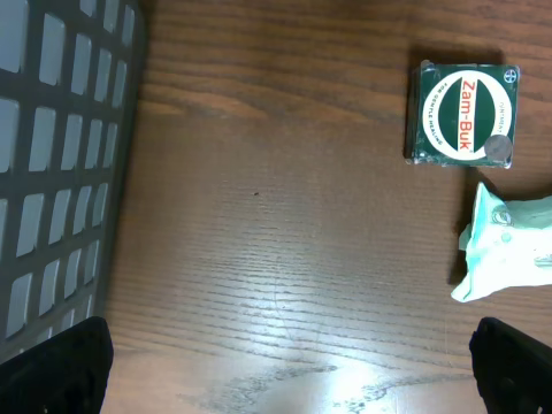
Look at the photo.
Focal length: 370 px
Q1. Tell me the distance from the camera to the surface at (66, 81).
A1. ~172 millimeters

Q2. Camera-to-surface at (234, 117) range?
A2. ~268 millimeters

Q3. Is distance camera to the surface at (58, 82) smaller than 100 millimeters? Reply YES or NO.
A3. NO

Q4. distance from camera to the surface at (481, 207)?
A4. ~227 millimeters

Q5. Camera-to-surface at (372, 112) range?
A5. ~258 millimeters

Q6. Depth estimate for the surface at (493, 109), please.
A6. ~227 millimeters

Q7. For the log: distance between the surface at (66, 81) and the surface at (58, 82)?
A7. ~7 millimeters

Q8. Please tell me the depth of the surface at (76, 155) as seen from the camera.
A8. ~195 millimeters

